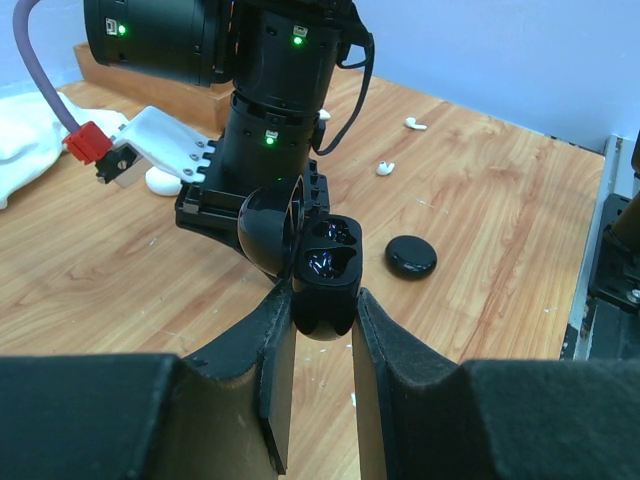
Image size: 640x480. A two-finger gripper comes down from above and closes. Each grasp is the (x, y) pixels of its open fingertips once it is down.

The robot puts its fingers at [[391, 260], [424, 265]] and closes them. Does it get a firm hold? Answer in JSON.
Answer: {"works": false, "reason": "too_narrow"}

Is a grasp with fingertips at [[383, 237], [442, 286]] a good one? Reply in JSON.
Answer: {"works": true}

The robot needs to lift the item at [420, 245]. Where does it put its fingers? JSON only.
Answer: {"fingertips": [[373, 250], [443, 275]]}

